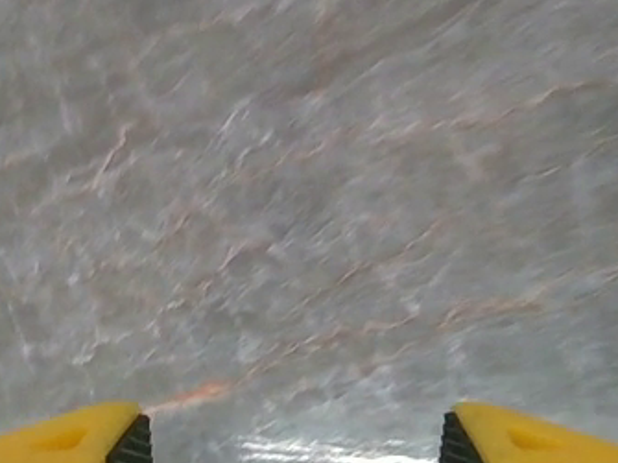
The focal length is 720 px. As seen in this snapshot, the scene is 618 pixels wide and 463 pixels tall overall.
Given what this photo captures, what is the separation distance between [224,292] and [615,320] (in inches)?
4.83

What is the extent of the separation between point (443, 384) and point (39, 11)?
0.20 metres

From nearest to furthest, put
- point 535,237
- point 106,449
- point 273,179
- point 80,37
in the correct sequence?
point 106,449, point 535,237, point 273,179, point 80,37

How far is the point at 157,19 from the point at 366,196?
0.10 meters

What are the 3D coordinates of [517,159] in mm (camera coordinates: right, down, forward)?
(59, -21, 206)

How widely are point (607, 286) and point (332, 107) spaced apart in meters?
0.10

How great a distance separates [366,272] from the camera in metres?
0.23

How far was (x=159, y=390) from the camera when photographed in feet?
0.87

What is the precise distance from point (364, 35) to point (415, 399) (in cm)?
11.3

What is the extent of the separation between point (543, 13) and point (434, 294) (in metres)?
0.09

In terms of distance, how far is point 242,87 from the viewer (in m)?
0.23

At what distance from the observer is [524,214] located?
0.21m

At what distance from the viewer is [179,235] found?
25.3 cm

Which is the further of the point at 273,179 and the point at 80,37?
the point at 80,37

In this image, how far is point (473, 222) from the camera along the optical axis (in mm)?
214

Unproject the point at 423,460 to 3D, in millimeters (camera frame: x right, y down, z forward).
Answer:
(35, 70, 232)

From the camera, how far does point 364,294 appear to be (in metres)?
0.23

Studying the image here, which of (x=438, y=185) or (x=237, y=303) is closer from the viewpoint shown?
(x=438, y=185)

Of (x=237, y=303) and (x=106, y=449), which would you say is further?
(x=237, y=303)

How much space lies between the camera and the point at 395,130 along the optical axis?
0.22 m

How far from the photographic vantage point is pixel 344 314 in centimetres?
23.4

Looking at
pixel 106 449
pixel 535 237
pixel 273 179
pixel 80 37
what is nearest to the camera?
pixel 106 449

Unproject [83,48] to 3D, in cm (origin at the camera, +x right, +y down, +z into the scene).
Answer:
(-8.2, -6.7, 25.7)
